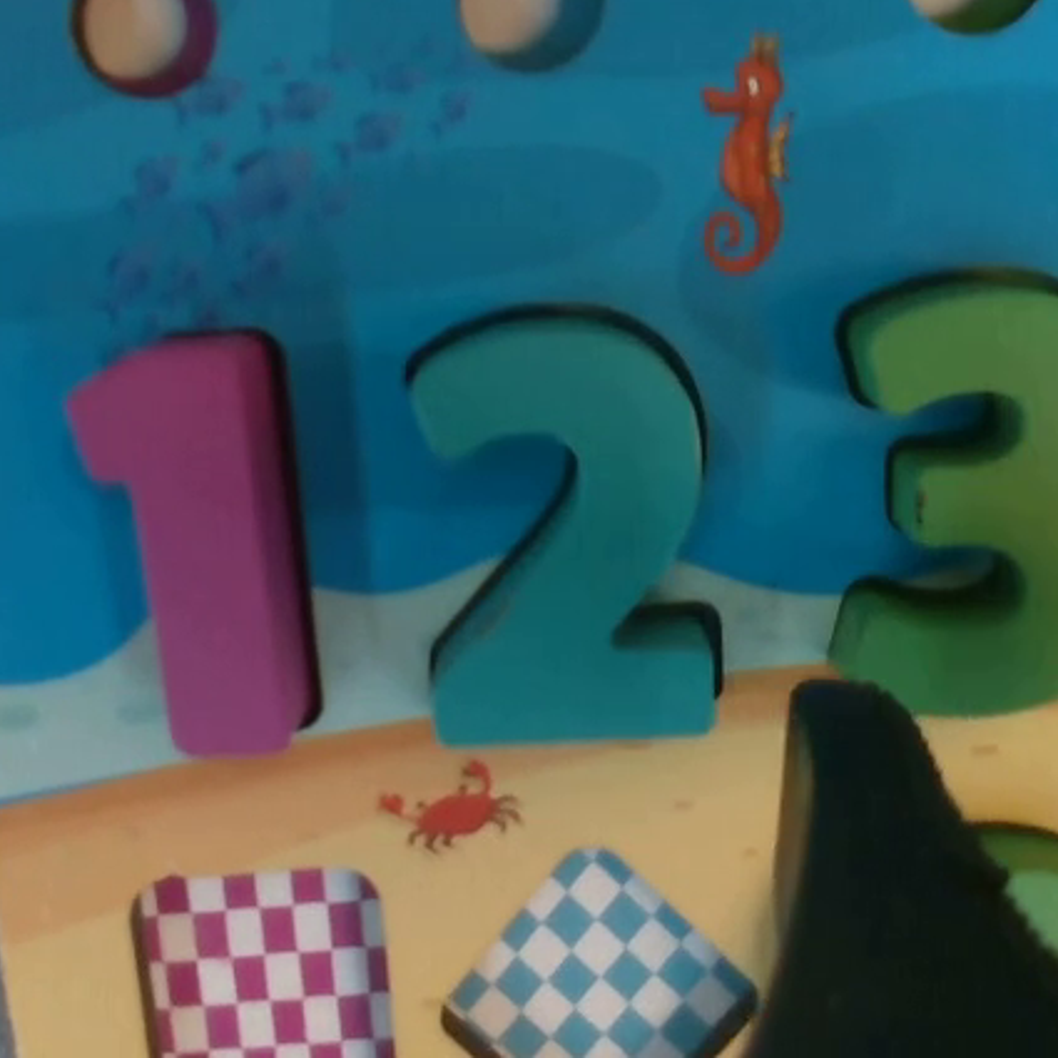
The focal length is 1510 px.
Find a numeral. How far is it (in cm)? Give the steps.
Position in the image: (548, 658)
Edge pixels: (550, 310), (579, 737)
Apparent size = √((579 - 550)² + (737 - 310)²) = 428 px
True size ≈ 3.9 cm
Depth = focal length · true size / apparent size = 1510 · 3.9 / 428 = 13.8 cm
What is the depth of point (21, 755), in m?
0.146
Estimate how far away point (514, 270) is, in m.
0.134
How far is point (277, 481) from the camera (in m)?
0.135
